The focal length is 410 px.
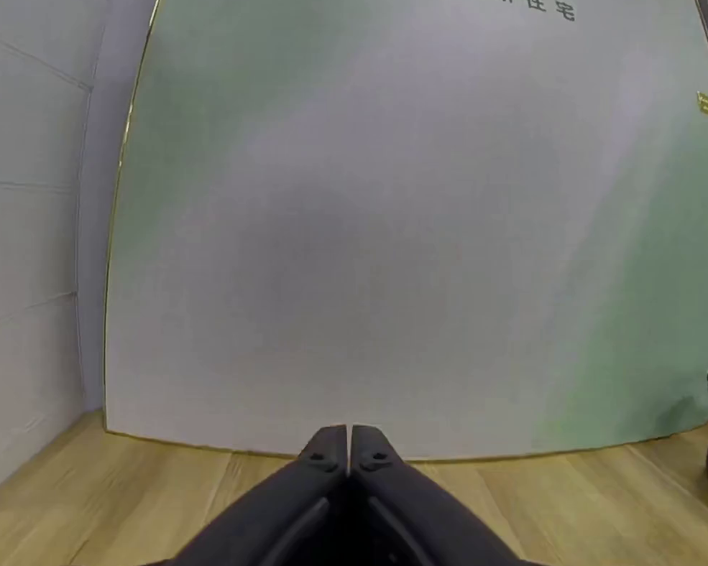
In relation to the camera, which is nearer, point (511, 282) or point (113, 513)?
point (113, 513)

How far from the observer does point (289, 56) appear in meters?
0.488

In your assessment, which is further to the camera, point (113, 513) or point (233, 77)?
point (233, 77)

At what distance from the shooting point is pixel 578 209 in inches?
22.10

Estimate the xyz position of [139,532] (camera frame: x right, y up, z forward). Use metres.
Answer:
(-0.218, -0.261, 0.336)

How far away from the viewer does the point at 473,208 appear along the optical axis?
0.543 metres

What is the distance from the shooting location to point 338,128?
19.85 inches

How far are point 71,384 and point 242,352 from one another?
9.35 inches

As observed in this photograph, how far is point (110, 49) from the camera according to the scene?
428 mm

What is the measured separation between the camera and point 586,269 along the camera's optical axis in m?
0.569

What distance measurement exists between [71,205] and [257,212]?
244 millimetres

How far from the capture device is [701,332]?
0.607 m

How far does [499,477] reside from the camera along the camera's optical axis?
1.674 ft

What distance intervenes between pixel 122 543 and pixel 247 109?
0.529m

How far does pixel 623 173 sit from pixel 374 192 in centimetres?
42.8

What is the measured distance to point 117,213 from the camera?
18.33 inches

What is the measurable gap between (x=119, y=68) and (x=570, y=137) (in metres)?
0.663

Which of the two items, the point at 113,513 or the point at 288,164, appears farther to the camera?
the point at 288,164

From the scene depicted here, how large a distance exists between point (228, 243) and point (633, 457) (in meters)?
0.712

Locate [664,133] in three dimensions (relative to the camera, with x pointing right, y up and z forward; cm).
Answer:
(56.9, 26.4, 57.5)

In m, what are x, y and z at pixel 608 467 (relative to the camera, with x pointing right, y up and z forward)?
(0.394, -0.292, 0.518)
